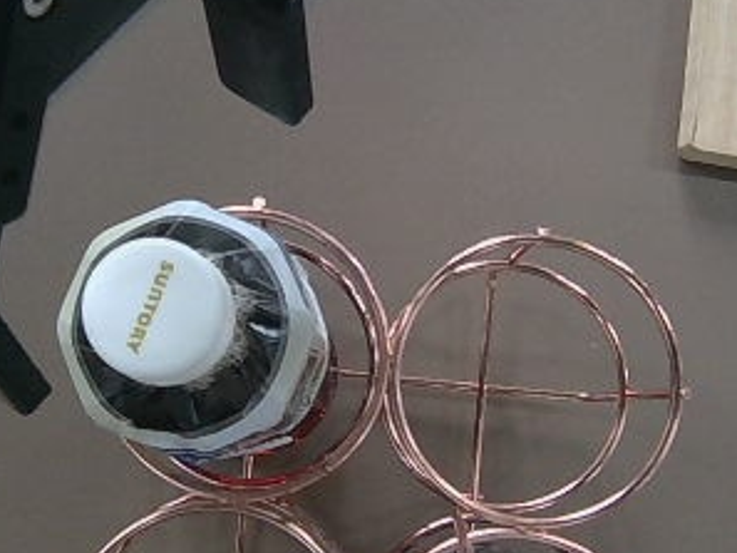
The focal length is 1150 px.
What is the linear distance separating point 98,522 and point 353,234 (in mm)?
151

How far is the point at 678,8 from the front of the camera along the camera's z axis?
49.4 cm

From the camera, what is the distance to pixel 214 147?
46.8 cm

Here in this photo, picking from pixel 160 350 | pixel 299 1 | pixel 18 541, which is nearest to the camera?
pixel 299 1

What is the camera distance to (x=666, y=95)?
0.488 m

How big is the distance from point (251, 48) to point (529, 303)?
0.863 feet

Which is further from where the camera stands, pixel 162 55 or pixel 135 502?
pixel 162 55

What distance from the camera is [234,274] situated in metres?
0.270

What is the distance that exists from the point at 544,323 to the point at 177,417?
22.6 centimetres

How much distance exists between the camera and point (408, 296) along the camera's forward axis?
1.526ft

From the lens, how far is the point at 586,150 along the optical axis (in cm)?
48.1

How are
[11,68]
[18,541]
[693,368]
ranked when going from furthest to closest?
[693,368]
[18,541]
[11,68]

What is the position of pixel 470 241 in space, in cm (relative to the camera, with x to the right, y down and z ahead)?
(4.1, -1.4, 47.1)

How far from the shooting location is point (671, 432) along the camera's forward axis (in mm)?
441

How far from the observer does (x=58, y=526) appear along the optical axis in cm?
43.9

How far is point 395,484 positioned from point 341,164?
0.429ft

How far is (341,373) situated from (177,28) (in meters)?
0.157

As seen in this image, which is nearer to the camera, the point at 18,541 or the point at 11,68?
the point at 11,68

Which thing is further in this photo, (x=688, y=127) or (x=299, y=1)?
(x=688, y=127)

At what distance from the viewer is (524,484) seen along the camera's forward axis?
457 mm

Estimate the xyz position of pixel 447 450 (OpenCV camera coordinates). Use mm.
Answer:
(31, 69, 456)

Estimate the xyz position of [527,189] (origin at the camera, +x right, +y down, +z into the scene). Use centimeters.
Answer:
(6.5, -3.5, 47.6)

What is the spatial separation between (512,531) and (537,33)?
20.5 cm
